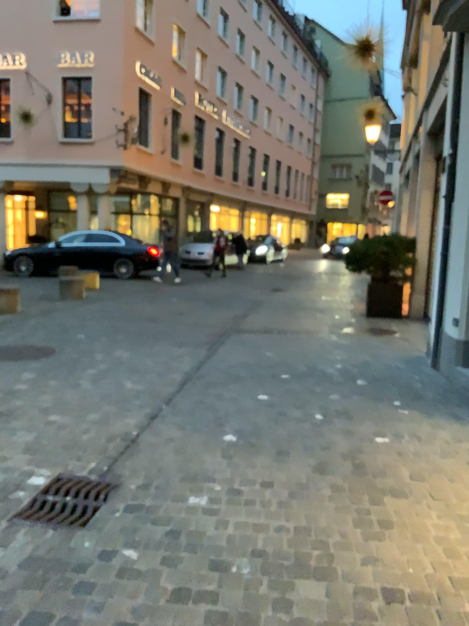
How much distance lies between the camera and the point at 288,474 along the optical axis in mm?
2947

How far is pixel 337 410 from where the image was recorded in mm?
3998

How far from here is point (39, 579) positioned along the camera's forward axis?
6.69ft

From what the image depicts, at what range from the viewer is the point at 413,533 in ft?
7.79

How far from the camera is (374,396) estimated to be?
4.36 m

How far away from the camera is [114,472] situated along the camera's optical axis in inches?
117

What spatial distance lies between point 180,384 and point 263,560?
263 centimetres

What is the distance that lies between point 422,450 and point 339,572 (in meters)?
1.45

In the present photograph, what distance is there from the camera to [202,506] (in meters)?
2.60

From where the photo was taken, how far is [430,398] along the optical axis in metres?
4.32

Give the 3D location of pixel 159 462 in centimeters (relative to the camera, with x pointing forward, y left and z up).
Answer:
(310, 44, -92)

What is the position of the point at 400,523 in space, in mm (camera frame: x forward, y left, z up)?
(2455, -779, -1011)

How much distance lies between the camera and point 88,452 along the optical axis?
3227 mm

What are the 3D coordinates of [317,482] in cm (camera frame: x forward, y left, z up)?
(287, -46, -95)

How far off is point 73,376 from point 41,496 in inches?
82.2

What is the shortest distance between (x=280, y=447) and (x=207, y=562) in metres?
1.25

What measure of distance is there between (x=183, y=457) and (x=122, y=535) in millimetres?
849
